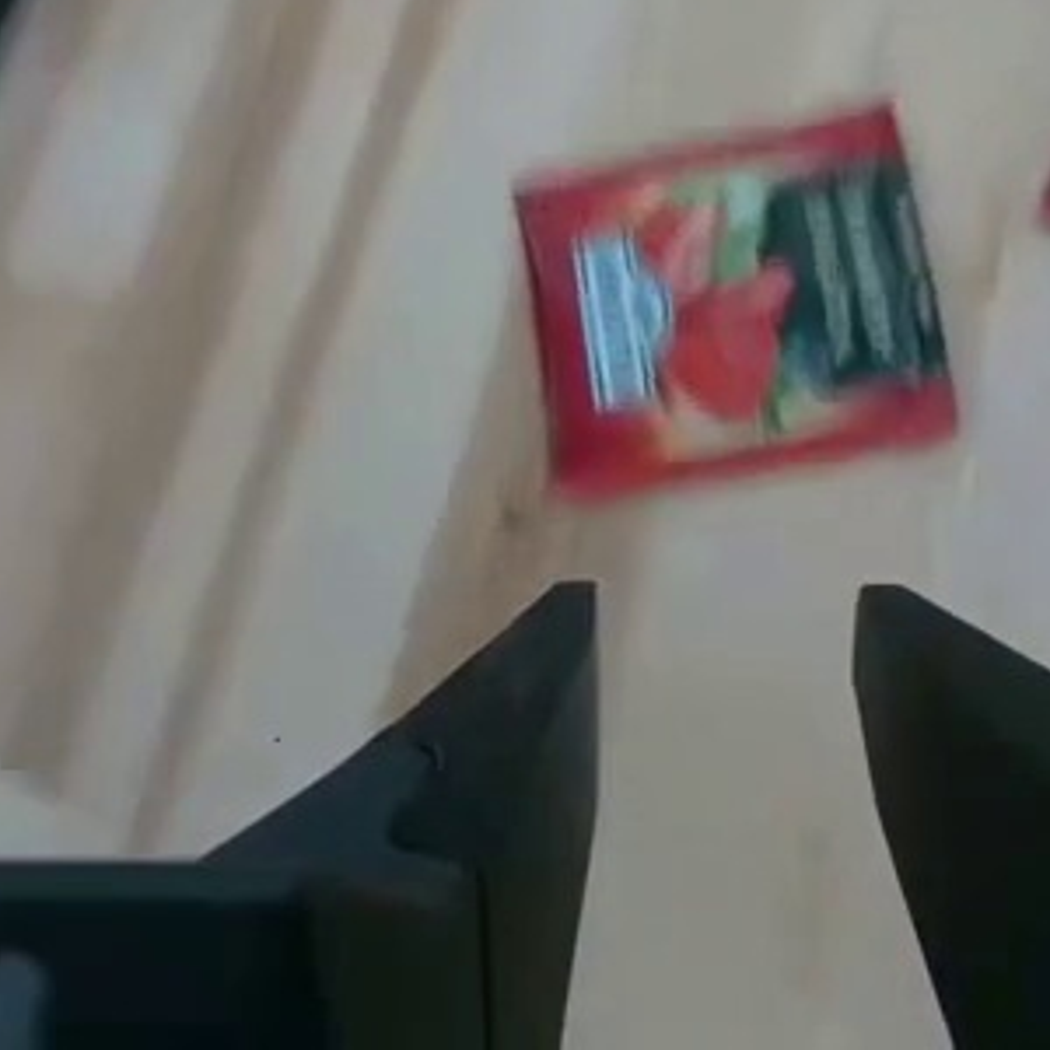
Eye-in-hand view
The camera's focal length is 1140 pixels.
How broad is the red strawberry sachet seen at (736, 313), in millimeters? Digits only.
74
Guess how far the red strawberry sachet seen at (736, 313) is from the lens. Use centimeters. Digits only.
21.3
